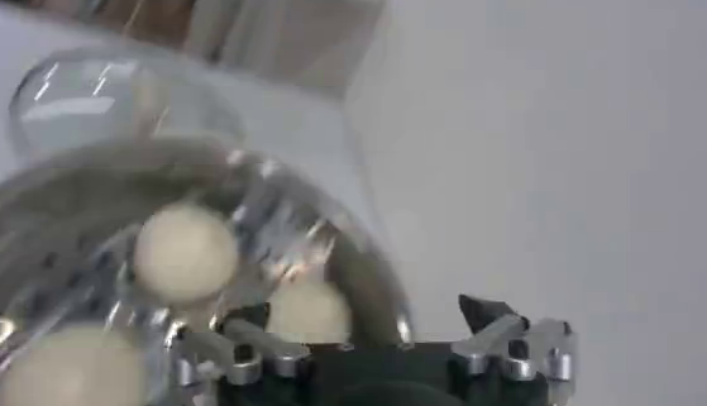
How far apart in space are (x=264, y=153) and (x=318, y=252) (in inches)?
13.38

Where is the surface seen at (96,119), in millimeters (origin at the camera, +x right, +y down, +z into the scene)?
(-345, -112, 545)

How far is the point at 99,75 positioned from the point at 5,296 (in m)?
0.444

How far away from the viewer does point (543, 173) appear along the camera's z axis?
47.4 cm

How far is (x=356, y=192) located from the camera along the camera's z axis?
727 mm

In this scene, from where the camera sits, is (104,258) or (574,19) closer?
(104,258)

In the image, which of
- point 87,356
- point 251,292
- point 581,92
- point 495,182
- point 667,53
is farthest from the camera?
point 495,182

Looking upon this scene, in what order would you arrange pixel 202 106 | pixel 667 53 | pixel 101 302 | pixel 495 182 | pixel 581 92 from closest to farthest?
pixel 101 302 < pixel 667 53 < pixel 581 92 < pixel 495 182 < pixel 202 106

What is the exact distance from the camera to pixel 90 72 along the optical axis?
0.586 meters

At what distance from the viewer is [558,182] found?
45.9 cm

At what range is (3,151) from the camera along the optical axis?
1.501 ft

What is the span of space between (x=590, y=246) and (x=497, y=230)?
114mm

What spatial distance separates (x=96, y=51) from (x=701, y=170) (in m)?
0.762

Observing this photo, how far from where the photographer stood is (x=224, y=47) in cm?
103.0

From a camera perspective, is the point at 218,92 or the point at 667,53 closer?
the point at 667,53

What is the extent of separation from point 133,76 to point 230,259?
18.05 inches

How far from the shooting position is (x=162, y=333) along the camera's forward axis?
288 mm

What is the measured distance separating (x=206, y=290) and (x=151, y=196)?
3.74 inches

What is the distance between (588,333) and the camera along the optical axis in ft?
1.354

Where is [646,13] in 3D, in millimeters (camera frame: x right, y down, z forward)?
(284, -183, 400)

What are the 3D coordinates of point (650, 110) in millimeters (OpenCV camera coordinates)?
(280, -87, 389)

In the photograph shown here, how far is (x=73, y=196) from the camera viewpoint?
28.0 centimetres

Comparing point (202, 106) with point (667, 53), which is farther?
point (202, 106)
